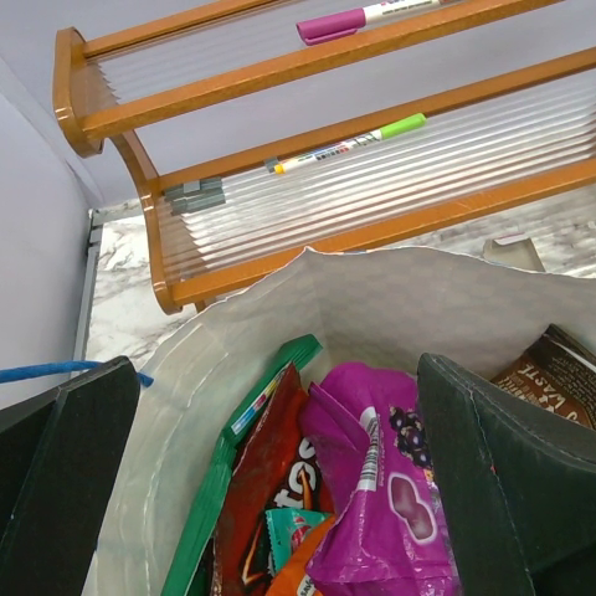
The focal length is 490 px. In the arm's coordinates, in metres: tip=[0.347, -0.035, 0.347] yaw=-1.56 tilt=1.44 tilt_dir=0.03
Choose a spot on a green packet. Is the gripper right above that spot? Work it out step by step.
Green packet: pixel (299, 350)
Where the gripper would land: (330, 484)
Error right in the image ≈ -0.013 m
Error up in the image ≈ 0.075 m
Image right, in the arm's axes = (cos(yaw), sin(yaw)) = (cos(-1.56), sin(-1.56)) = (0.011, -1.000)
Image up, in the arm's axes = (-sin(yaw), cos(yaw)) = (1.000, 0.011)
Move = error right × image right + error up × image up = -0.013 × (0.011, -1.000) + 0.075 × (1.000, 0.011) = (0.075, 0.014) m
Target = tip + move = (0.347, -0.035) + (0.075, 0.014) = (0.422, -0.021) m
Length of the move = √(0.075² + 0.014²) = 0.076 m
Lined up (within 0.02 m)? 0.076 ≥ 0.02, so no
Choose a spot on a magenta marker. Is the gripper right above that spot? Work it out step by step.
Magenta marker: pixel (329, 27)
Where the gripper would land: (330, 484)
Error right in the image ≈ 0.024 m
Error up in the image ≈ 0.240 m
Image right, in the arm's axes = (cos(yaw), sin(yaw)) = (cos(-1.56), sin(-1.56)) = (0.011, -1.000)
Image up, in the arm's axes = (-sin(yaw), cos(yaw)) = (1.000, 0.011)
Move = error right × image right + error up × image up = 0.024 × (0.011, -1.000) + 0.240 × (1.000, 0.011) = (0.240, -0.021) m
Target = tip + move = (0.347, -0.035) + (0.240, -0.021) = (0.587, -0.056) m
Length of the move = √(0.240² + (-0.021)²) = 0.241 m
Lined up (within 0.02 m)? 0.241 ≥ 0.02, so no
